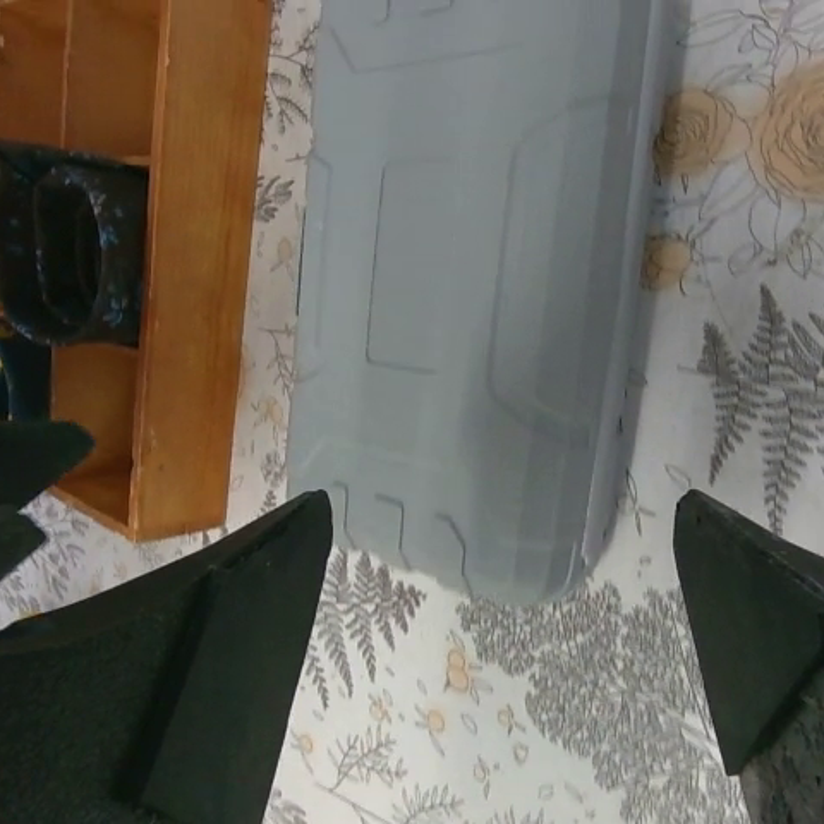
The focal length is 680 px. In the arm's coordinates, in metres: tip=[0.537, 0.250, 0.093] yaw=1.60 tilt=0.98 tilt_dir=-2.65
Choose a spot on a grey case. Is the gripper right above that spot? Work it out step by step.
Grey case: at (481, 167)
Where the gripper would land: (601, 480)
Offset right in the picture ≈ -0.029 m
Offset up in the picture ≈ 0.088 m
Picture right, in the arm's axes = (cos(yaw), sin(yaw)) = (cos(1.60), sin(1.60)) = (-0.029, 1.000)
Picture up, in the arm's axes = (-sin(yaw), cos(yaw)) = (-1.000, -0.029)
Move = offset right × picture right + offset up × picture up = -0.029 × (-0.029, 1.000) + 0.088 × (-1.000, -0.029) = (-0.087, -0.032) m
New position = tip + move = (0.537, 0.250) + (-0.087, -0.032) = (0.450, 0.218) m
Length of the move = √((-0.087)² + (-0.032)²) = 0.093 m
Lined up (within 0.02 m)? 0.093 ≥ 0.02, so no
